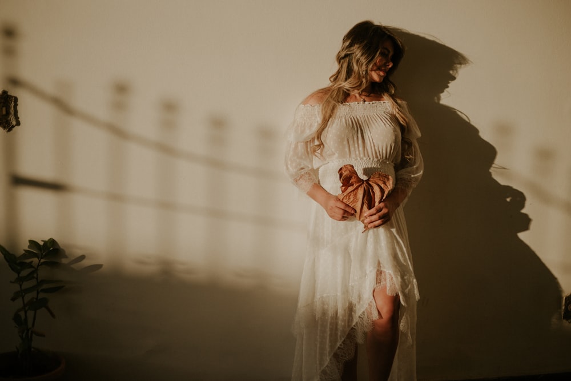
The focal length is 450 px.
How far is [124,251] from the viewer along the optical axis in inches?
86.5

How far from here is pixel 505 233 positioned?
2553 millimetres

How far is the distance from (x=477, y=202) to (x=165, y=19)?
74.7 inches

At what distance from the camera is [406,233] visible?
2125 millimetres

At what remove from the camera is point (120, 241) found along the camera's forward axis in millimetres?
2189

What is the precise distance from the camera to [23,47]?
205 centimetres

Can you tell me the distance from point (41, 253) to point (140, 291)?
48 cm

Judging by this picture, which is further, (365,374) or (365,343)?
(365,374)

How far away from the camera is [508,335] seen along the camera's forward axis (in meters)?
2.59

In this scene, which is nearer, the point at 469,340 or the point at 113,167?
the point at 113,167

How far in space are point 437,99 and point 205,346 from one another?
1780 mm

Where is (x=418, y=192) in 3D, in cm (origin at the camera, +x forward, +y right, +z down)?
(242, 72, 1)

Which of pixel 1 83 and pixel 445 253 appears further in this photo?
pixel 445 253

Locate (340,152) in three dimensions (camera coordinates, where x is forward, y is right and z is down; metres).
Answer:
(2.00, 0.25, -0.17)

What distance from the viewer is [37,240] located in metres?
2.14

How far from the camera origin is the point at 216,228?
2.26m

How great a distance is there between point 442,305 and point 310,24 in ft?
5.50

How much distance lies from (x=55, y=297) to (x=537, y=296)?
8.60 ft

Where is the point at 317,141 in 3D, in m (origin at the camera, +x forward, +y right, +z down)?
(2.03, 0.15, -0.22)

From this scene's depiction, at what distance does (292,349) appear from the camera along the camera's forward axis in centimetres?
236

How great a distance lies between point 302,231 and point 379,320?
62 centimetres
